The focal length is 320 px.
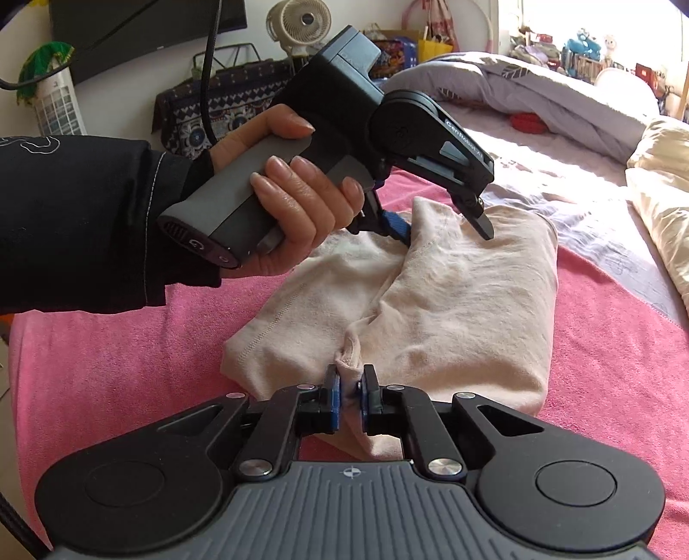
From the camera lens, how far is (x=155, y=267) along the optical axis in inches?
5.63

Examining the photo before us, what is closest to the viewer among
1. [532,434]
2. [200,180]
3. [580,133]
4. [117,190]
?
[532,434]

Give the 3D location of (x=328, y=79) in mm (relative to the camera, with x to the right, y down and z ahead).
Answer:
(-13, -122, 150)

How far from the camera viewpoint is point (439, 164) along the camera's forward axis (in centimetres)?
19.3

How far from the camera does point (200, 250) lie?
0.138 m

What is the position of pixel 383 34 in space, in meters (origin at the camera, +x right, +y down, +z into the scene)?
(0.205, -1.652, 1.511)

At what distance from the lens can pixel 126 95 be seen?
2.992 feet

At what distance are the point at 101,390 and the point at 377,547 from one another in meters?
0.275

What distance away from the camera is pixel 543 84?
0.591m

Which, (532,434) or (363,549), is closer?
(363,549)

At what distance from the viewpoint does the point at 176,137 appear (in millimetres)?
1038

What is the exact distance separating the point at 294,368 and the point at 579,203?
0.487 metres

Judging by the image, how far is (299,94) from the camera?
0.517 ft

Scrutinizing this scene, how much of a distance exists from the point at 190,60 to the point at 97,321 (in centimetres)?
142.6

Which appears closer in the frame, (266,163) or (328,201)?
(266,163)

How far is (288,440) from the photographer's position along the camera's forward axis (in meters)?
0.068

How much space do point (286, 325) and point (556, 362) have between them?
0.216 metres

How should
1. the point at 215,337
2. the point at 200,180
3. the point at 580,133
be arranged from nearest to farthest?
the point at 200,180
the point at 215,337
the point at 580,133

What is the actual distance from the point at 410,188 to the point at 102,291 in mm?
385

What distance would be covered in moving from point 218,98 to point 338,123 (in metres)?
1.261

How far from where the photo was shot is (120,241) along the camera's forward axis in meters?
0.126

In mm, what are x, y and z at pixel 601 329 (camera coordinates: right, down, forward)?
(238, 30, 237)

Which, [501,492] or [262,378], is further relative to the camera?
[262,378]
